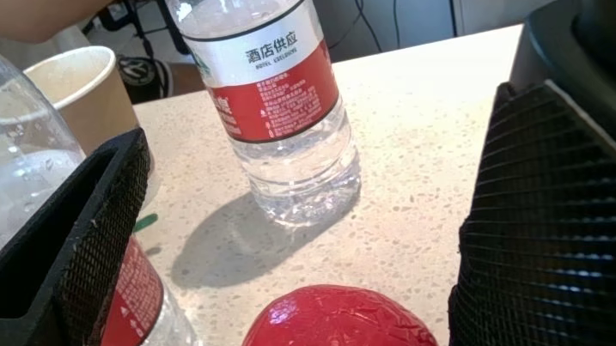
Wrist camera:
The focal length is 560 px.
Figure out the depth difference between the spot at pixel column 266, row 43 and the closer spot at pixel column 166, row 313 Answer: 3.2 centimeters
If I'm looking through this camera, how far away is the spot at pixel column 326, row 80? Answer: 27.5 centimeters
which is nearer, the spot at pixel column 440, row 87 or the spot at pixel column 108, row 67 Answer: the spot at pixel column 108, row 67
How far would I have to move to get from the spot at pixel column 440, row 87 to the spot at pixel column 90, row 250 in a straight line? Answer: 34.0 centimeters
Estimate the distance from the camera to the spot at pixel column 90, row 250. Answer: 7.7 centimeters
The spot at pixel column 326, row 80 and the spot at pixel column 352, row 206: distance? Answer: 7.9 centimeters
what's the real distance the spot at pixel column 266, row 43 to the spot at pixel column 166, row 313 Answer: 12.2 centimeters
